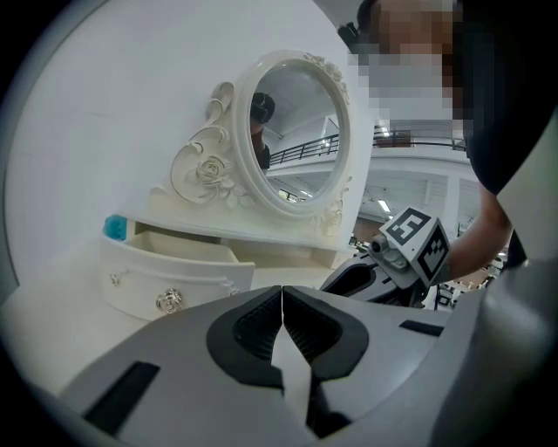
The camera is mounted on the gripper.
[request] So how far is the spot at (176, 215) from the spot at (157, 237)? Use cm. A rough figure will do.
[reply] 10
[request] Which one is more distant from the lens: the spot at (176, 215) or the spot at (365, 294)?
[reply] spot at (176, 215)
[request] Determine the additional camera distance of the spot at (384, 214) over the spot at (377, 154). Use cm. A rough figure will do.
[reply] 142
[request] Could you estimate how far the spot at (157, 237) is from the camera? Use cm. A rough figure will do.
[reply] 16
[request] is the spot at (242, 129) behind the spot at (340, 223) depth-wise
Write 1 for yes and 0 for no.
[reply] 0
